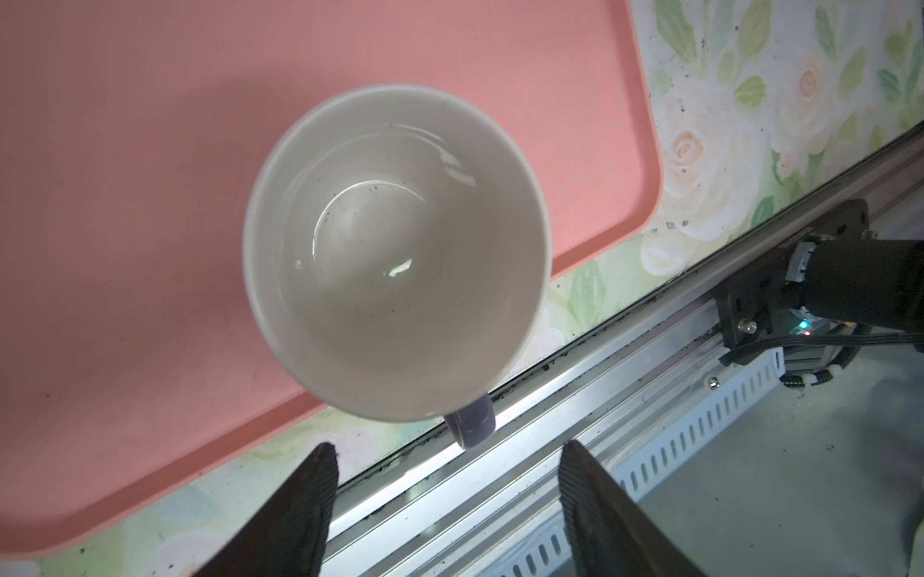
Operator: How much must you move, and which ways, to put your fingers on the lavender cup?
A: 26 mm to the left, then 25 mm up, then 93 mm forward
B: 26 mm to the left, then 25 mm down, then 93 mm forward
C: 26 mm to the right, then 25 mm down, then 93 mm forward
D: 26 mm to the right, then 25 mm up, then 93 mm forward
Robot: A
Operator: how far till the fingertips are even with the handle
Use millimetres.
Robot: 22 mm
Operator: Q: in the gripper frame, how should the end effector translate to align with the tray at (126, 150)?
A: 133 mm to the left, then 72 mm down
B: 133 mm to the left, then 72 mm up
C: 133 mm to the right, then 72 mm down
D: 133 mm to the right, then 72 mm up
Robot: B
